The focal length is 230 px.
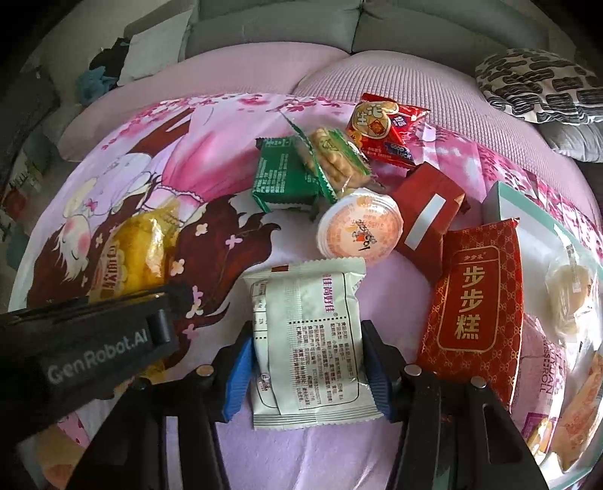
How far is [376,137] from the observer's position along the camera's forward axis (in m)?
0.16

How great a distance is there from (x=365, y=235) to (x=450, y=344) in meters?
0.07

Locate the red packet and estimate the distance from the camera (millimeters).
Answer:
(479, 301), 91 millimeters

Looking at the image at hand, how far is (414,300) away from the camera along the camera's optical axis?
0.399 feet

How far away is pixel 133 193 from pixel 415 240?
0.24 metres

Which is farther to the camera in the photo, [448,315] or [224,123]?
[224,123]

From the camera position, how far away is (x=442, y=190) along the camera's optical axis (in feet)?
0.43

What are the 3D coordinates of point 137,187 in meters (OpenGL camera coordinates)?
(-0.162, 0.075, -0.170)

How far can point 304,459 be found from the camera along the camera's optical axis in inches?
3.38

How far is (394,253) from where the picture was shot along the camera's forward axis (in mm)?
135

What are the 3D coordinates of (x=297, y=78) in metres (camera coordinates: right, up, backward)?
(-0.016, 0.382, -0.359)

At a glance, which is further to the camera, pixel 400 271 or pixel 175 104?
pixel 175 104

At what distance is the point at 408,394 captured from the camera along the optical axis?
66mm

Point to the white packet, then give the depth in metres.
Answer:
(309, 346), 0.098 metres

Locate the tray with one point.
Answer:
[528,203]

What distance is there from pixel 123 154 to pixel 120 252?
21.7cm

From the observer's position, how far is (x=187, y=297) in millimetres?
122

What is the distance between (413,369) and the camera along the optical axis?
73 millimetres

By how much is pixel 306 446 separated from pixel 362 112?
0.22 m

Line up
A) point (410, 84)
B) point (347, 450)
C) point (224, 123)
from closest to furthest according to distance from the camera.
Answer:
1. point (347, 450)
2. point (224, 123)
3. point (410, 84)
